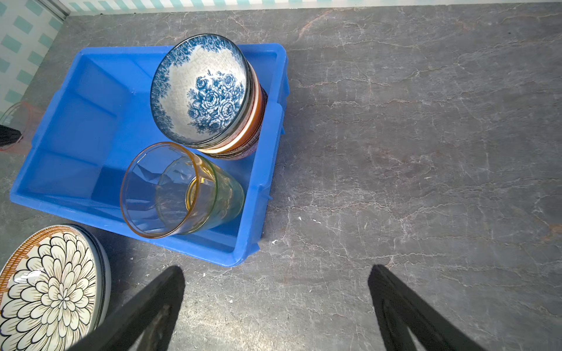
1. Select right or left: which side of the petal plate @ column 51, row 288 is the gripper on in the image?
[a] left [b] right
b
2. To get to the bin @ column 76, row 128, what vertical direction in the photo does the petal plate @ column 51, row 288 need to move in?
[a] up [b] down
a
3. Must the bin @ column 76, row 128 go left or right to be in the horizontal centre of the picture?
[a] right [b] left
a
